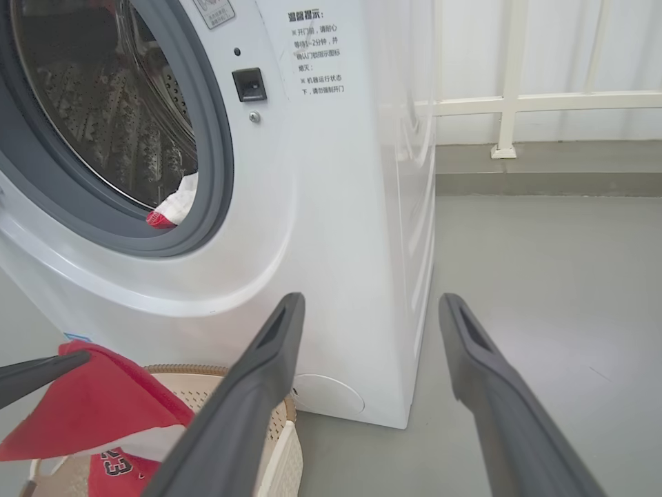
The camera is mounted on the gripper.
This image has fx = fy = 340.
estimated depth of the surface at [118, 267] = 433 millimeters.
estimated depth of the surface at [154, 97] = 658 millimeters.
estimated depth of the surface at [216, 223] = 334 millimeters.
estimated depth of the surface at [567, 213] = 768 millimeters.
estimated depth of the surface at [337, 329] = 340 millimeters.
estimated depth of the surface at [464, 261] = 702 millimeters.
